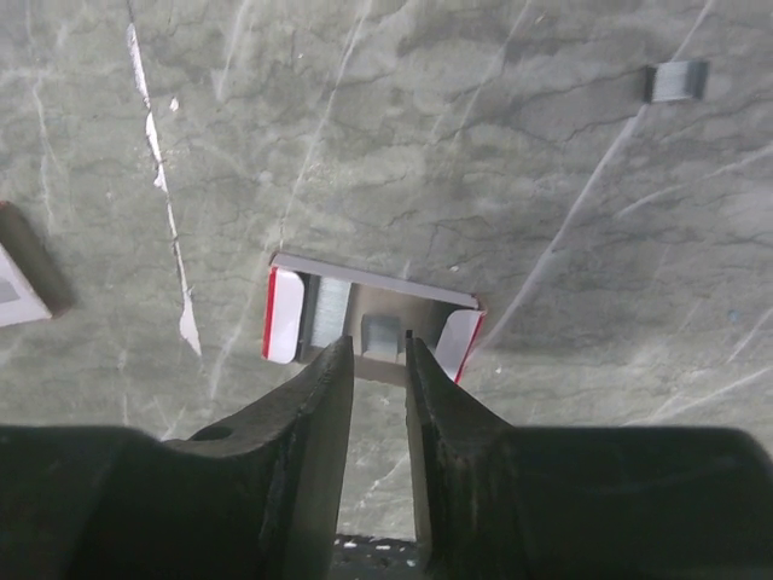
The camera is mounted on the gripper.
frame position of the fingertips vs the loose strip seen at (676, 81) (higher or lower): Lower.
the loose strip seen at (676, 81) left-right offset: 7.8 cm to the right.
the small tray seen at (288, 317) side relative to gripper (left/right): Left.
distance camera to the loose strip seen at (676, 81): 12.1 cm.
